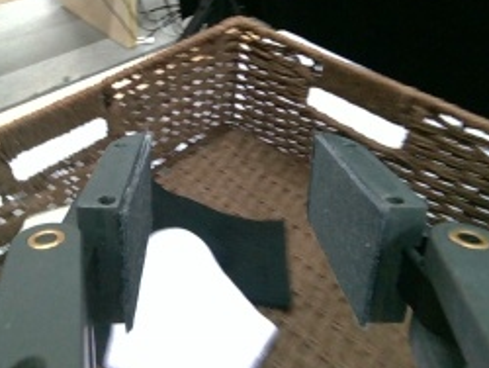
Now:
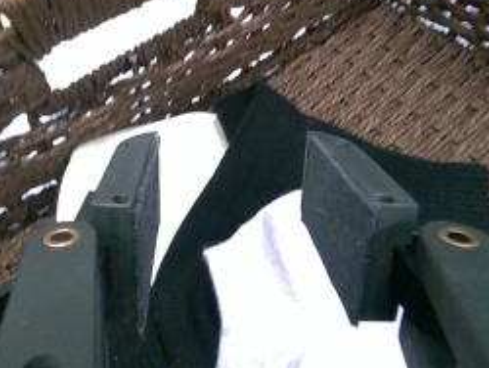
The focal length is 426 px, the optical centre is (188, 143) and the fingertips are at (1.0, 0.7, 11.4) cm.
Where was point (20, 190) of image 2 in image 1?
out of view
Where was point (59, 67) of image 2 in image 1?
[21, 166]
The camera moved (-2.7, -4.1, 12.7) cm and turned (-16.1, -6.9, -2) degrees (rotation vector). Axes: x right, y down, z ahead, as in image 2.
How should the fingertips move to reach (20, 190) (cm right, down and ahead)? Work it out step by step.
Match in image 1: out of view, so can't triangulate
Estimated depth ≈ 19.8 cm
Right of the camera = (x - centre x) * depth / focal length = (20 - 188) * 19.8 / 426 = -7.8 cm
Down from the camera = (y - centre y) * depth / focal length = (190 - 143) * 19.8 / 426 = 2.2 cm
From the fingertips = (right, down, depth) - fingertips = (-7.8, 2.2, 19.8) - (1.0, 0.7, 11.4) = (-8.8, 1.5, 8.4) cm
Between the fingers? no
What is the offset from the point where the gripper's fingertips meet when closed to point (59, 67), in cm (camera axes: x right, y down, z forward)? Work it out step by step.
Match in image 1: (21, 166)
Lens distortion: small
Corrected for the turn = (21, 166) rotated by (16.1, 6.9, 2) degrees = (76, 41)
Disparity in y = 41 - 67 = -26 px
Pixels from centre = 41 - 143 = -102 px
Depth = (focal length * move down - pixels from centre * move ahead) / disparity = (426 * (-4.1) - (-102) * 12.7) / (-26) = (-1746.6 - (-1295.4)) / (-26) = -451.2 / (-26) = 17.4 cm
Right of the camera = (x - centre x) * depth / focal length = (59 - 188) * 17.4 / 426 = -5.3 cm
Down from the camera = (y - centre y) * depth / focal length = (67 - 143) * 17.4 / 426 = -3.1 cm
From the fingertips = (right, down, depth) - fingertips = (-5.3, -3.1, 17.4) - (1.0, 0.7, 11.4) = (-6.3, -3.8, 6.0) cm
Between the fingers? no
